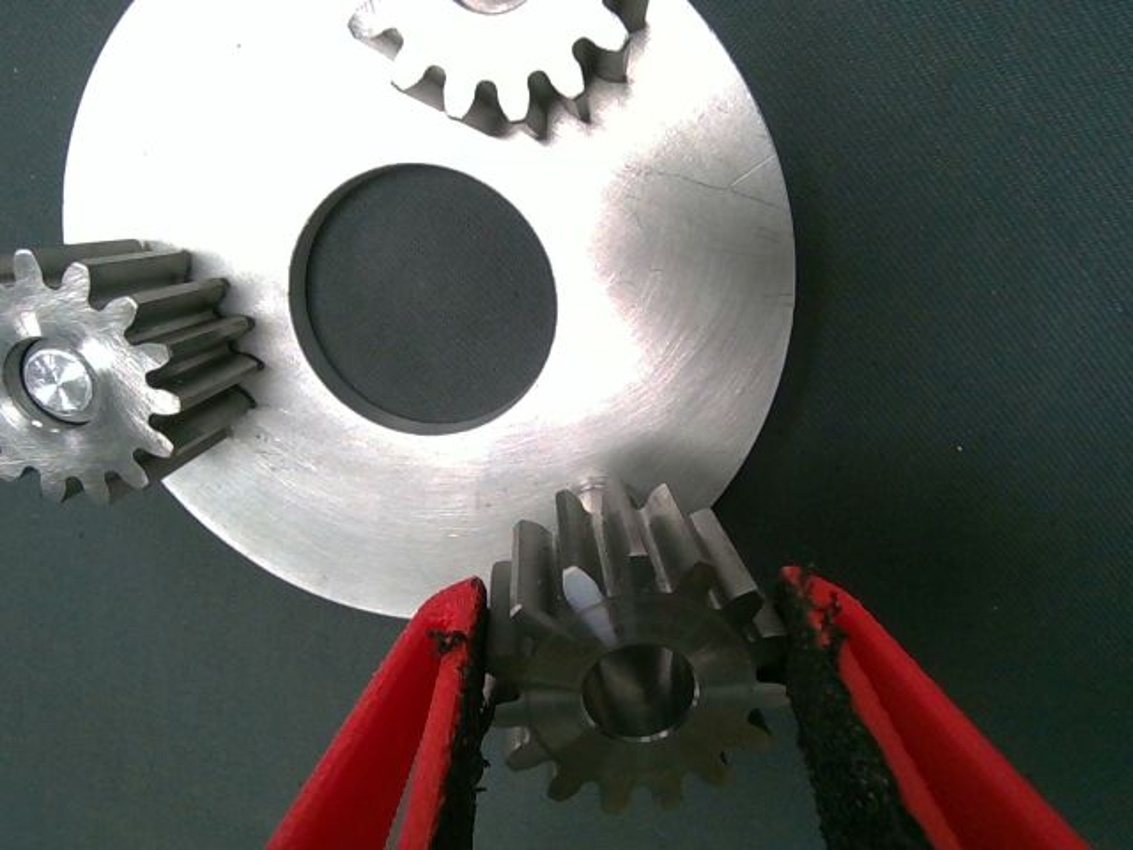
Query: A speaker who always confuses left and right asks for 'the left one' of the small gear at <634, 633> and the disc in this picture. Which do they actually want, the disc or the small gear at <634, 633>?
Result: The small gear.
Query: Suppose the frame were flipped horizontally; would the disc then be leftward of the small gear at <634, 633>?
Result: No.
